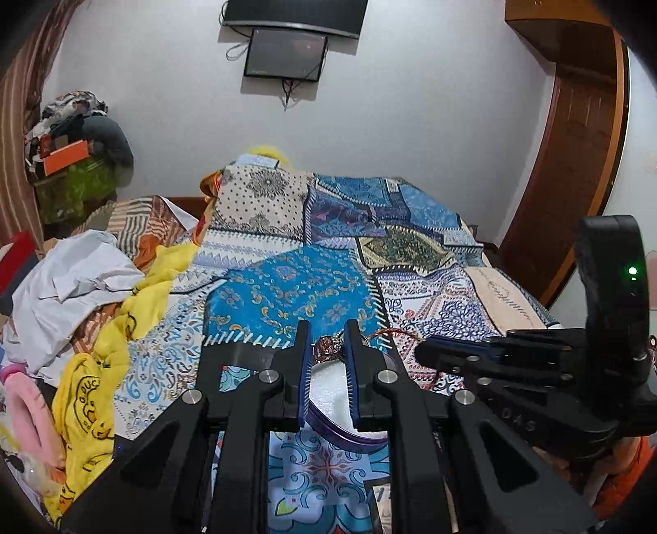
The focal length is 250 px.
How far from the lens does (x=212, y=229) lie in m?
0.52

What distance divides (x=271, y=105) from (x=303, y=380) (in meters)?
1.44

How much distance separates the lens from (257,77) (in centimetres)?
103.4

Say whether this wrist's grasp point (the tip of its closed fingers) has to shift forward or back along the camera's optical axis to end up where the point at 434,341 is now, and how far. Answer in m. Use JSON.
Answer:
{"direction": "forward", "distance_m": 0.028}

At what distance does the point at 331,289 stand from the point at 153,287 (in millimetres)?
287

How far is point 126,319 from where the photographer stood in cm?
29.4

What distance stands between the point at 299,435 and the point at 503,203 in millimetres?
2357

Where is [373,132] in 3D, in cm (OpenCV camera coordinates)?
(26.3, -78.4, 134.2)

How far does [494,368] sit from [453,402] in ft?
0.21

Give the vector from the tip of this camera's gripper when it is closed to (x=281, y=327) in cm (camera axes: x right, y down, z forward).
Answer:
(-5.3, 3.5, 13.9)

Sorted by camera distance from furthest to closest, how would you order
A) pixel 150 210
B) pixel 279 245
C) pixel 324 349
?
pixel 150 210 > pixel 279 245 > pixel 324 349

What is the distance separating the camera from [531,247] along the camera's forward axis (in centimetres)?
158.2

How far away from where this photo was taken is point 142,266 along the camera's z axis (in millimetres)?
602

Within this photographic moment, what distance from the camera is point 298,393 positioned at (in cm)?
7.4

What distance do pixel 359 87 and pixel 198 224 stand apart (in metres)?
1.16

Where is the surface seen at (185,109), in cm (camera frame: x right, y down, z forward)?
(-80.4, -86.5, 104.0)

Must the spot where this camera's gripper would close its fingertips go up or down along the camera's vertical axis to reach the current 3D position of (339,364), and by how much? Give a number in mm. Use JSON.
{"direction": "down", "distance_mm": 63}

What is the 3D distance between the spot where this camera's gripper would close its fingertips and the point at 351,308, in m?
0.19

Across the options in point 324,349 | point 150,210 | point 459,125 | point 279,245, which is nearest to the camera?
point 324,349

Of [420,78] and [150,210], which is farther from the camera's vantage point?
[420,78]

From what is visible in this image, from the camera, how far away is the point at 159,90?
0.92m

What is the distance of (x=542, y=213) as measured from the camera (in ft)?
4.78

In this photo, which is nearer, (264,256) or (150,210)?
(264,256)

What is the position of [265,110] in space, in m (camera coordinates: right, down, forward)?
(-0.350, -0.843, 1.162)

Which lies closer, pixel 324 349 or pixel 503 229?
pixel 324 349

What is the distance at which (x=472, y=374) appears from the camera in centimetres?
10.9

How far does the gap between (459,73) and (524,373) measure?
5.971 ft
